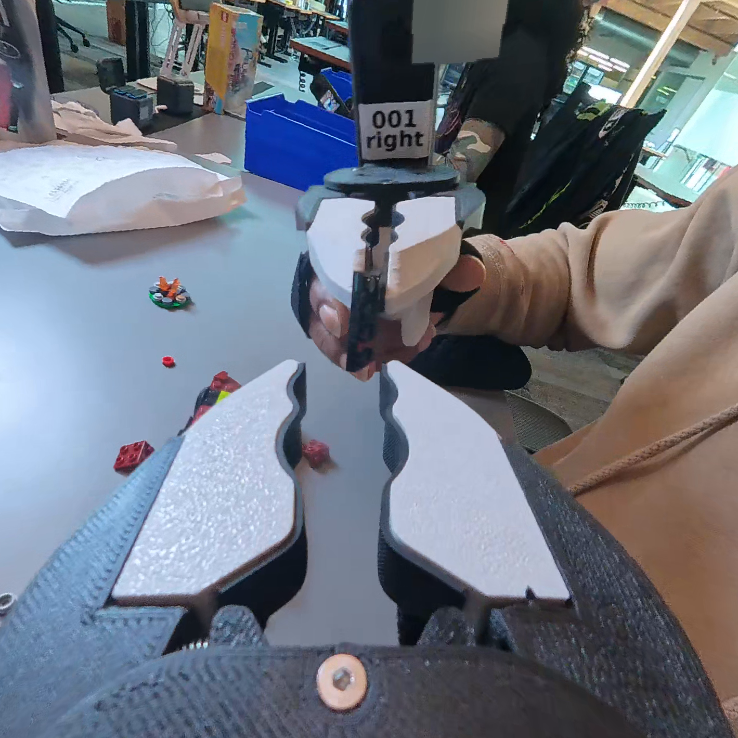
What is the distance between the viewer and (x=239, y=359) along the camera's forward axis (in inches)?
12.91

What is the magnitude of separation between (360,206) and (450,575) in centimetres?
17.0

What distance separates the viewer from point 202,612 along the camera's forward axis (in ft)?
0.192

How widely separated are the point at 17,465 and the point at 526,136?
1.087m

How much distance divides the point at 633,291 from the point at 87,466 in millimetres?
420

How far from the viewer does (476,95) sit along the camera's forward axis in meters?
0.897

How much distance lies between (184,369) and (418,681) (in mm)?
293

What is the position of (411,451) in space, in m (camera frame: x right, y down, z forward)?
(0.009, 0.018, 0.091)

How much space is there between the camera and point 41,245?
0.358 metres

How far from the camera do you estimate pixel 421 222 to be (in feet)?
0.574

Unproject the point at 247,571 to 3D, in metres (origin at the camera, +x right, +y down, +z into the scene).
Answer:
(-0.019, 0.032, 0.063)

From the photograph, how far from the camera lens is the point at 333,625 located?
201mm

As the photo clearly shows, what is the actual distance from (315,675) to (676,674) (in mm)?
47

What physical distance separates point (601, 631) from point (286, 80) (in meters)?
5.839

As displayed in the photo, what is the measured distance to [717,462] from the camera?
221 mm

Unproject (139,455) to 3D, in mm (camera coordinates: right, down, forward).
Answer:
(-132, 50, 228)

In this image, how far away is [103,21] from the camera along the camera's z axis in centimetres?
445.5

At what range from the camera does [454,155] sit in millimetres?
898
